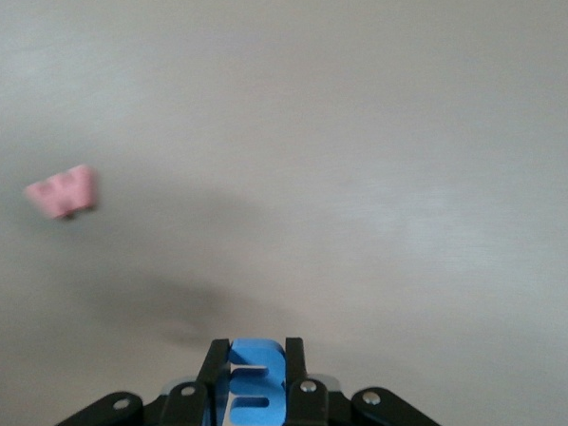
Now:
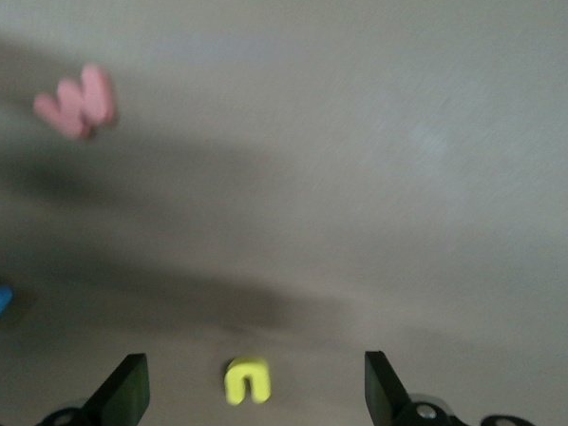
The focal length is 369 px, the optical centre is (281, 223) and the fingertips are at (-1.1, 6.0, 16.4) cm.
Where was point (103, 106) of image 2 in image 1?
[84, 197]
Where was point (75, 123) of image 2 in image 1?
[57, 209]
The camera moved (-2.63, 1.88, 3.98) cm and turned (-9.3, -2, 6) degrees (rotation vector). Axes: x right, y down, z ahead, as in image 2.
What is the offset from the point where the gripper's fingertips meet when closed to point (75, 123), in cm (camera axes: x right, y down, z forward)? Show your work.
Same point in image 1: (57, 209)
Lens distortion: small
Without the rotation = (57, 209) rotated by (9.3, 2, -6) degrees = (68, 172)
Disparity in y = 172 - 123 = 49 px
Pixels from centre = 172 - 223 = -51 px
Depth = (focal length * move down - pixels from centre * move ahead) / disparity = (369 * 1.88 - (-51) * 3.98) / 49 = (693.72 - (-202.98)) / 49 = 896.7 / 49 = 18.3 cm
Right of the camera = (x - centre x) * depth / focal length = (75 - 281) * 18.3 / 369 = -10.2 cm
Down from the camera = (y - centre y) * depth / focal length = (123 - 223) * 18.3 / 369 = -5.0 cm
From the fingertips = (right, down, depth) - fingertips = (-10.2, -5.0, 18.3) - (-1.1, 6.0, 16.4) = (-9.1, -11.0, 1.9) cm
Between the fingers? no
